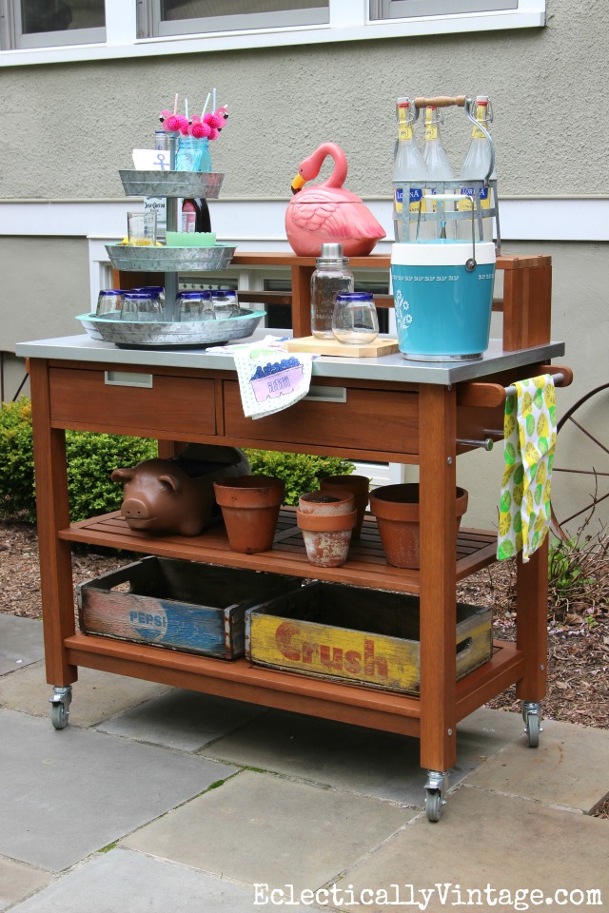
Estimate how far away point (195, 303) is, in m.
3.586
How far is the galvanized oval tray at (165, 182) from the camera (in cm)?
347.1
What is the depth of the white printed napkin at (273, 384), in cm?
315.6
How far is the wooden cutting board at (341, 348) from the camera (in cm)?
323.8
